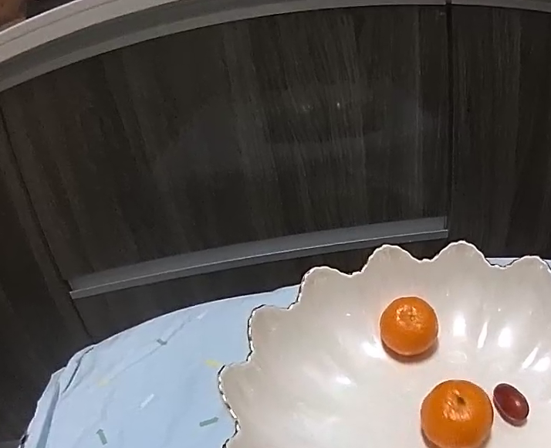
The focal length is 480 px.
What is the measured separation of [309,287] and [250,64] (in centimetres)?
32.8

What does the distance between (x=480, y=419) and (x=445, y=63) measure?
0.463m

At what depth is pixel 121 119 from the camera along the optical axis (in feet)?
1.930

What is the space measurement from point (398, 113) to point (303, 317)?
1.168 feet

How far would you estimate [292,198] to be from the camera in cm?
64.9

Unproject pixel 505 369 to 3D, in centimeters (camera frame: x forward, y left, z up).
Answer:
(31.7, -17.4, -10.5)

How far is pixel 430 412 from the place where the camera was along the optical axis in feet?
0.870

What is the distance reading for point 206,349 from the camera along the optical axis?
40.6 cm

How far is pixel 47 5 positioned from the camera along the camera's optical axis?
69.8 centimetres

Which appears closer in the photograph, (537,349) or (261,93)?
(537,349)

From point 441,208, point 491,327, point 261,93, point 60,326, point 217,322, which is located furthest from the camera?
point 60,326

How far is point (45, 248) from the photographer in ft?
2.173

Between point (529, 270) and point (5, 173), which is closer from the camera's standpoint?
point (529, 270)

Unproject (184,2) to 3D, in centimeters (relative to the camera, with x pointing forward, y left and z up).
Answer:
(52.6, 11.3, 27.2)

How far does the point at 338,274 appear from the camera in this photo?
1.206 feet

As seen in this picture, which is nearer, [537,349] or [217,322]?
[537,349]

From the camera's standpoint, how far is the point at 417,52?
1.834ft

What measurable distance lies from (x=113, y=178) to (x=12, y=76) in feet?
0.689

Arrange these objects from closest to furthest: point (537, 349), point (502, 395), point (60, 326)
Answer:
1. point (502, 395)
2. point (537, 349)
3. point (60, 326)

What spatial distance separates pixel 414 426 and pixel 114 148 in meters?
0.502

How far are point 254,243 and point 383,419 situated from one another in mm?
403

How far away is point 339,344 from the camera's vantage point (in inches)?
13.84

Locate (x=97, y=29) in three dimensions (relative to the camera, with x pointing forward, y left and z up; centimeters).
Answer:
(53.2, 22.3, 25.2)
